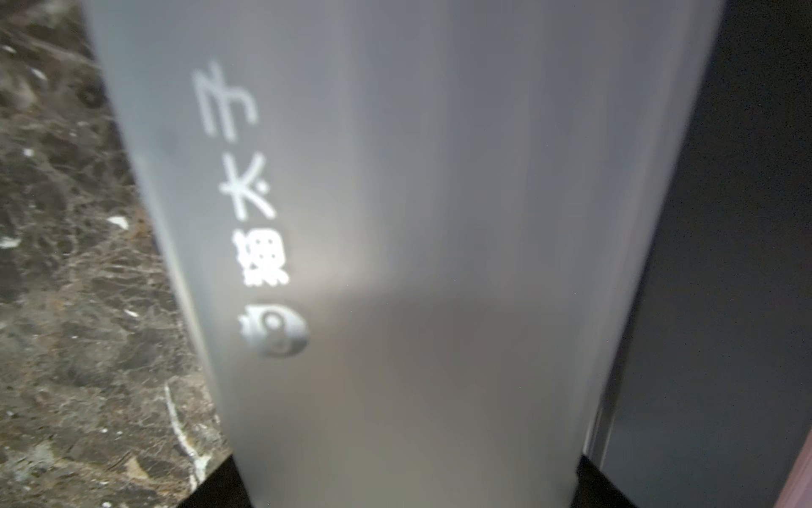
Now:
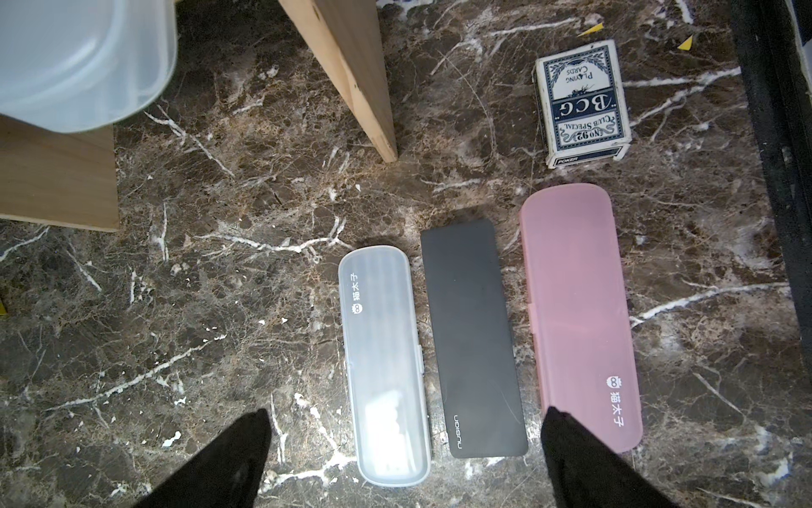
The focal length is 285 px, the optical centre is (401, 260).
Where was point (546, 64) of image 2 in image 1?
out of view
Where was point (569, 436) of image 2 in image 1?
on the gripper
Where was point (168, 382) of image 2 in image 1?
out of view
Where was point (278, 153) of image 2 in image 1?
out of view
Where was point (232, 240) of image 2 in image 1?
out of view
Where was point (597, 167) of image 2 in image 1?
out of view
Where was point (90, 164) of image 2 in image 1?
out of view
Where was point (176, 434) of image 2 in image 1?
out of view
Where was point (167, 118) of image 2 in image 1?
out of view
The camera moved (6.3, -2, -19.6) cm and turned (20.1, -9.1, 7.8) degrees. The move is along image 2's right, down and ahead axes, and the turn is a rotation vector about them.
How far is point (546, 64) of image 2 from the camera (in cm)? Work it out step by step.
In image 1: out of view, so can't triangulate
Depth by eye ≈ 26.5 cm
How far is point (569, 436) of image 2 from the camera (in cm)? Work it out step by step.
In image 1: it moves with the camera, so can't triangulate
Depth by eye ≈ 7.9 cm
